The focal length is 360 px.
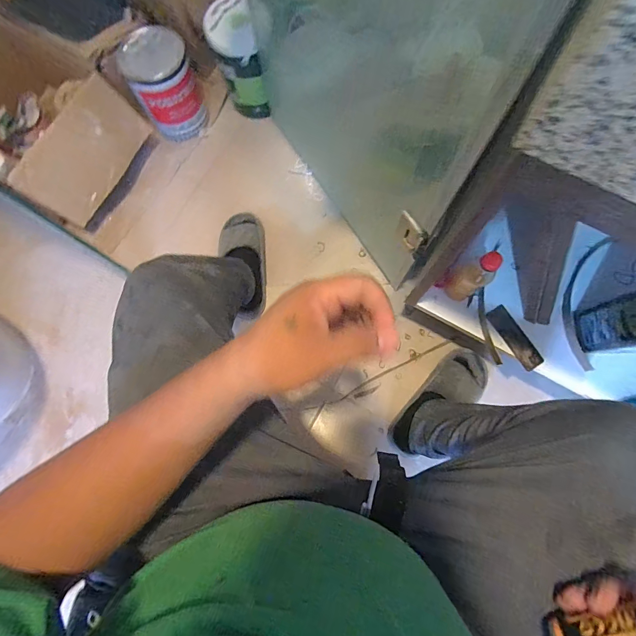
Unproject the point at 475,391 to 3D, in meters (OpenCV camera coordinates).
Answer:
(0.356, 0.165, 0.816)

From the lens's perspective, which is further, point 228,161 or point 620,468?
point 228,161

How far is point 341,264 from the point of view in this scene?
3.106 ft

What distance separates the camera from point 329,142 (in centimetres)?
99.9

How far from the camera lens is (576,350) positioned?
2.324 ft

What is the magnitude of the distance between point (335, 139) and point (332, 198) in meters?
0.156

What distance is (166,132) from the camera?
1005 mm

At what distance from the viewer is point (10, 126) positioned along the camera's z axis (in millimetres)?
997

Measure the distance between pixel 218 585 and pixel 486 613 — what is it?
254mm

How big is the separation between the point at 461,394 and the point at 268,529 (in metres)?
0.604

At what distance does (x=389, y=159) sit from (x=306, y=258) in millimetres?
329

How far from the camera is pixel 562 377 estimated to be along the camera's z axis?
27.48 inches

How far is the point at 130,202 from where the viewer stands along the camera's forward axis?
1013 millimetres

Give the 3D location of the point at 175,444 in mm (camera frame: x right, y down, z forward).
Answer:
(-106, 94, 269)

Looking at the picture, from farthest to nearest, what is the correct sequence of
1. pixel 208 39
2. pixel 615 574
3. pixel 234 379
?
1. pixel 208 39
2. pixel 615 574
3. pixel 234 379

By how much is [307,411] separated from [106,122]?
0.887 metres

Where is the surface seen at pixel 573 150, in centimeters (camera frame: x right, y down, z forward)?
(17.0, -11.1, 24.1)

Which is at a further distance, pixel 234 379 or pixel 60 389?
pixel 60 389

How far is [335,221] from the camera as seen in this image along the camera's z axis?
99.0 cm

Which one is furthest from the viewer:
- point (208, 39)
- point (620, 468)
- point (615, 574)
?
point (208, 39)

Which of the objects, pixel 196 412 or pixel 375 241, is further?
pixel 375 241

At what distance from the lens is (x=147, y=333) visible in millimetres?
409

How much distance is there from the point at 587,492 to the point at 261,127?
3.577ft
